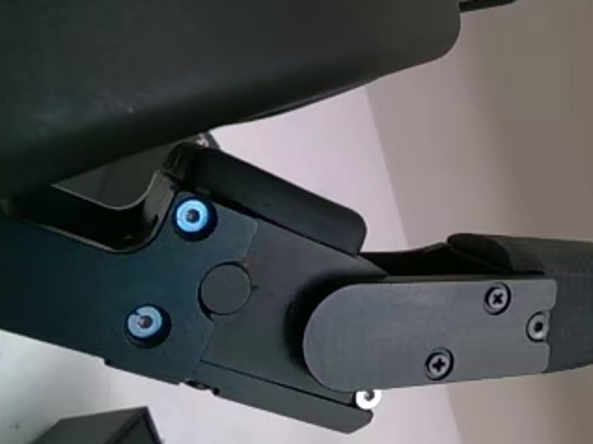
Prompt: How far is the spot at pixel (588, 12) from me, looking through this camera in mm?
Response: 571

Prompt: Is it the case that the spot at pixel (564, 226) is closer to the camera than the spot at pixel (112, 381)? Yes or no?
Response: no

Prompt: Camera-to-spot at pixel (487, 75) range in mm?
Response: 609

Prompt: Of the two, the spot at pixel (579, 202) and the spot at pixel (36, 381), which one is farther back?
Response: spot at pixel (579, 202)

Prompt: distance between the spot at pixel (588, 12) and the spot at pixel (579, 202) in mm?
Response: 164

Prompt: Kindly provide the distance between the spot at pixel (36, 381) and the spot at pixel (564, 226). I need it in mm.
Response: 489

